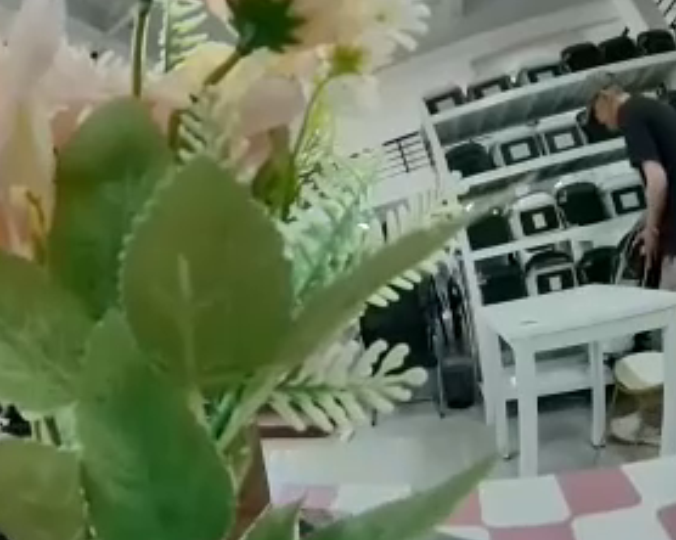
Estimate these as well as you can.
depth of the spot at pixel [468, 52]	371.9 centimeters
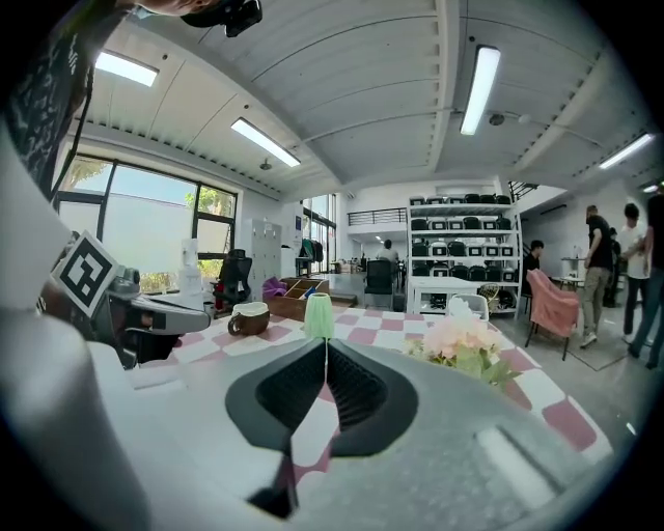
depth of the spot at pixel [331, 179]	342.1 centimeters
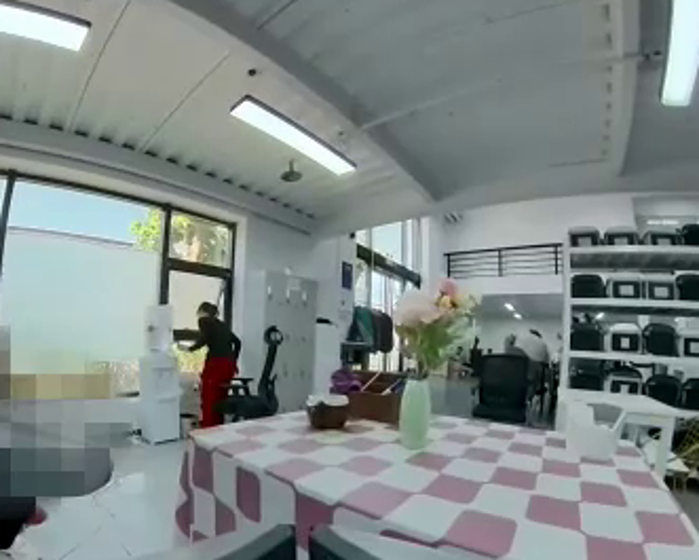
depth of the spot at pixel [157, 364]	253.9 centimeters
